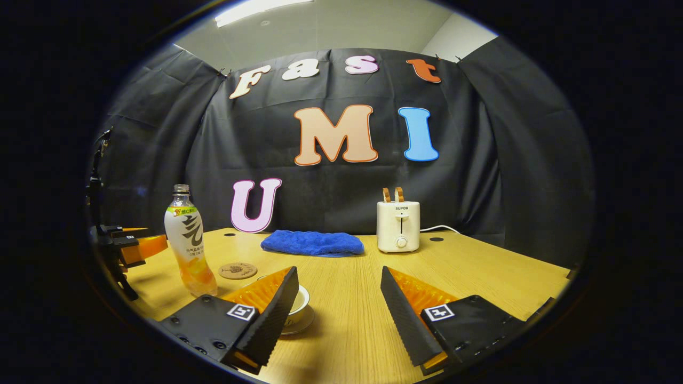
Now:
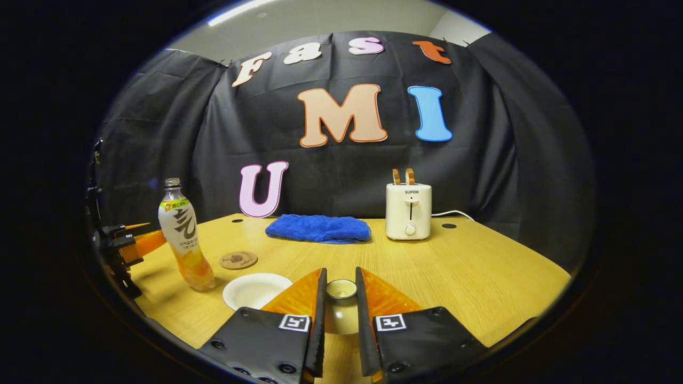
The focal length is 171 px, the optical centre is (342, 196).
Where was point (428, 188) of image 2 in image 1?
[416, 204]
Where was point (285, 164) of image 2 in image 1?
[278, 181]
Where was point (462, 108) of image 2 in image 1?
[448, 128]
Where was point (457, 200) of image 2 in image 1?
[441, 216]
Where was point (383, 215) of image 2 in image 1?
[374, 231]
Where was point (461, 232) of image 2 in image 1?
[448, 244]
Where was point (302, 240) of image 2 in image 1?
[298, 253]
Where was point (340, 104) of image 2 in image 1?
[335, 124]
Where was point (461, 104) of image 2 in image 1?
[447, 124]
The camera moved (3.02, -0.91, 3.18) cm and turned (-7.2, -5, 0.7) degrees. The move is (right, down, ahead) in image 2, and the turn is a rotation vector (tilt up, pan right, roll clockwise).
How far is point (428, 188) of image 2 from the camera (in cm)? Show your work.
Same point in image 1: (416, 204)
Lens distortion: too large to triangulate
Depth ~ 41.6 cm
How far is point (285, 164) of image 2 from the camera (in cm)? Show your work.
Same point in image 1: (278, 181)
Lens distortion: small
Without the rotation = (278, 181) rotated by (7.2, 5, -0.7) degrees = (293, 160)
Parallax in x = 293 - 285 = 8 px, too small to triangulate
Depth ~ 78.9 cm
